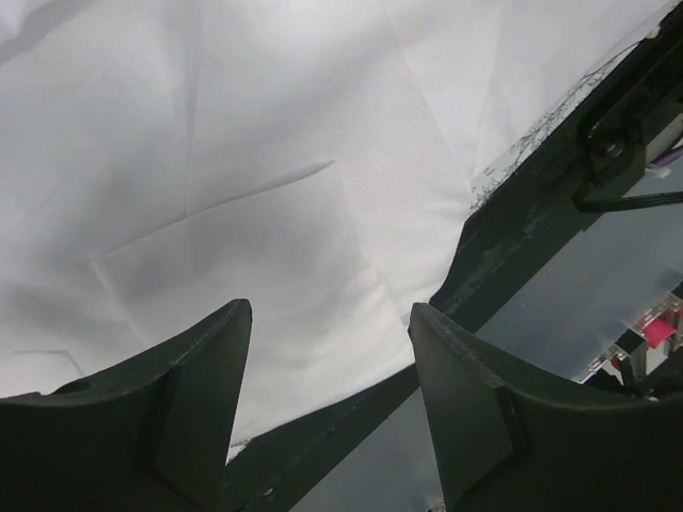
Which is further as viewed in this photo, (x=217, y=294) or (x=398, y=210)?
(x=398, y=210)

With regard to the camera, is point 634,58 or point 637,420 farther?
point 634,58

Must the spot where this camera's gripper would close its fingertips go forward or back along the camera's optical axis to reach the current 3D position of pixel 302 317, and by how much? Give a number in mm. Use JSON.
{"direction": "forward", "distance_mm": 61}

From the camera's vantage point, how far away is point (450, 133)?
197 millimetres

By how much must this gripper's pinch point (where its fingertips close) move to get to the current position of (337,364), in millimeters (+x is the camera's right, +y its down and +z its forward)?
(4, 41, 86)

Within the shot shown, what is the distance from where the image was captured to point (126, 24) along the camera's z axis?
11.4cm

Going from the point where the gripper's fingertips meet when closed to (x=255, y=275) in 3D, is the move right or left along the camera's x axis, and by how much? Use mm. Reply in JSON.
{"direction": "left", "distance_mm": 33}

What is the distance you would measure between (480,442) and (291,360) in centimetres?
14.9

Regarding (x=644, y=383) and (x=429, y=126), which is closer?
(x=429, y=126)

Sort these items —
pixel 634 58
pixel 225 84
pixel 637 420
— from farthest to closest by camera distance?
pixel 634 58
pixel 225 84
pixel 637 420

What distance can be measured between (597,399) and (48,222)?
15.4 centimetres

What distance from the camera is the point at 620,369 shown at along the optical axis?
67.5cm

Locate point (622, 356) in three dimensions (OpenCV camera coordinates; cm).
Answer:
(43.6, 14.6, 62.3)

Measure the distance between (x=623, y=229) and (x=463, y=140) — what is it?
268mm

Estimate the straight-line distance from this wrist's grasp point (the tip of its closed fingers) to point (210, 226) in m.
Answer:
0.058

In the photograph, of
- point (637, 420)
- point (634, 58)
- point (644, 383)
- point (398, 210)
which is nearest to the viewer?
point (637, 420)

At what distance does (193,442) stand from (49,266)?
92 millimetres

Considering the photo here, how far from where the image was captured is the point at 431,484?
1.905 ft

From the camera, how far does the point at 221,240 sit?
0.170 meters

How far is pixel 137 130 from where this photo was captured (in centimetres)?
13.1

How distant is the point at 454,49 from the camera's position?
0.170 metres

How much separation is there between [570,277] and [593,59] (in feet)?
0.751

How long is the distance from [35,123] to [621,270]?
506 millimetres

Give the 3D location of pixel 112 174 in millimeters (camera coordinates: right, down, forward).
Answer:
(-72, -28, 135)

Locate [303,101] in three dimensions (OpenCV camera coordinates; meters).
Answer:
(-0.011, -0.058, 0.153)

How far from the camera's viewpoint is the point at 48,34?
0.108 m

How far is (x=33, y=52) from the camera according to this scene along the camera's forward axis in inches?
4.26
